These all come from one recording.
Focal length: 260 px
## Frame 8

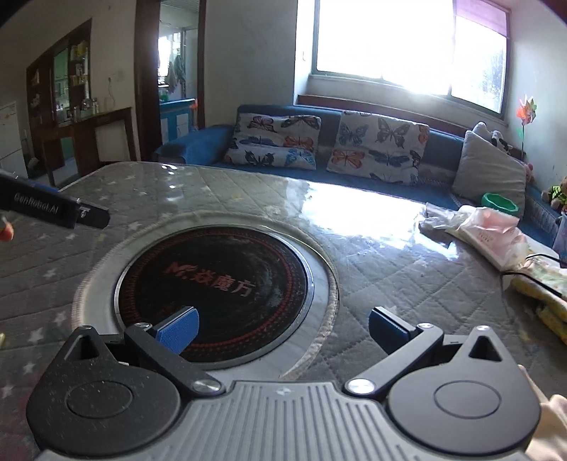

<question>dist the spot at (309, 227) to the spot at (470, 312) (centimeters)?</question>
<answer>25.5 cm</answer>
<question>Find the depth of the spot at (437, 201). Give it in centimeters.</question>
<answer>133.7 cm</answer>
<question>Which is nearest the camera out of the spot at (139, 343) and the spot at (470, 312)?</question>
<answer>The spot at (139, 343)</answer>
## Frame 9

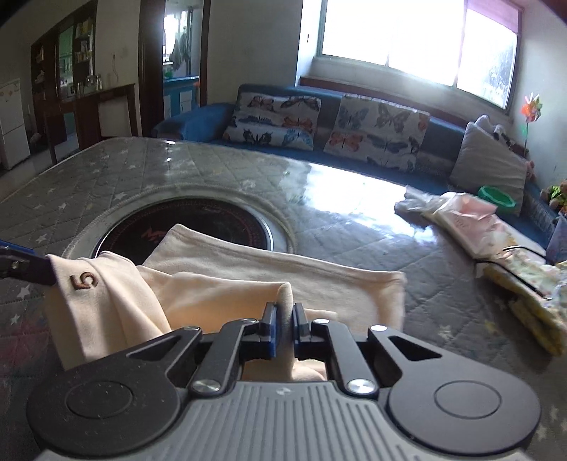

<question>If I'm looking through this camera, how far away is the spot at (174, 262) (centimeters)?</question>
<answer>27.5 cm</answer>
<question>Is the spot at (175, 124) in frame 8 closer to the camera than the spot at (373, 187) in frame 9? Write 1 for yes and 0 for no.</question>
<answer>0</answer>
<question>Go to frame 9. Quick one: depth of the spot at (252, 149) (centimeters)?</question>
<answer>150.0 cm</answer>
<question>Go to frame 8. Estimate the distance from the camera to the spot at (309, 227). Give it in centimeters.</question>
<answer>39.0 cm</answer>
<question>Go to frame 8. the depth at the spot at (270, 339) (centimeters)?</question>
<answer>22.9 cm</answer>
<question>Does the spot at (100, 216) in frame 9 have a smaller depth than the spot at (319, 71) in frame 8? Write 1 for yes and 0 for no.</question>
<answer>1</answer>
